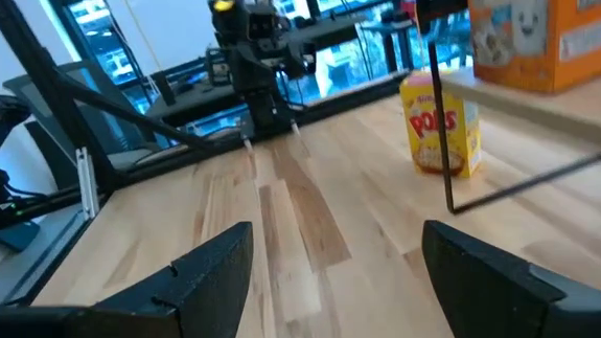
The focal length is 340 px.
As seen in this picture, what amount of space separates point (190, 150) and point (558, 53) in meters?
0.705

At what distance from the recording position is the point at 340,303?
29.7cm

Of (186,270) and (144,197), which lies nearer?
(186,270)

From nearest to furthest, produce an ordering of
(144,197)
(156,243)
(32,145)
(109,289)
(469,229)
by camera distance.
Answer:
(469,229) → (109,289) → (156,243) → (144,197) → (32,145)

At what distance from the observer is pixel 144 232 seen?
53.0 cm

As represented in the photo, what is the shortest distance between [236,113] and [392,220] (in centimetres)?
83.6

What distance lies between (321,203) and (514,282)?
391mm

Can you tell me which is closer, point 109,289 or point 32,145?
point 109,289

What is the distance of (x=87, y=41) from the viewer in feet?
10.671

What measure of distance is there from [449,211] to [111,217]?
1.865ft

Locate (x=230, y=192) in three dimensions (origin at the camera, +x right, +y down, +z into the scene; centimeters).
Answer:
(-11.6, 3.9, 57.0)

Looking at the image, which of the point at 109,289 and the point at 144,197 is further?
the point at 144,197

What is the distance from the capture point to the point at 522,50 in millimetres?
208

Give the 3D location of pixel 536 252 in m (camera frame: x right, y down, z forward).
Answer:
(0.203, 0.072, 0.282)

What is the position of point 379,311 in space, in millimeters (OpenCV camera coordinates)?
(66, 119, 278)

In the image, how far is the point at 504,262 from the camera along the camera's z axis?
72 mm

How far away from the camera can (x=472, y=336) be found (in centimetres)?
7.7

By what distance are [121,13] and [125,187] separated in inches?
120.58

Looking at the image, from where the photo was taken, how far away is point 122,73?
11.098 ft

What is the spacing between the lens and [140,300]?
0.060 meters

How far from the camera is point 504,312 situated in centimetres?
6.5

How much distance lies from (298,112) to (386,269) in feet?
1.683

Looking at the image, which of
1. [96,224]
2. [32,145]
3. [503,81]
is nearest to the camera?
[503,81]
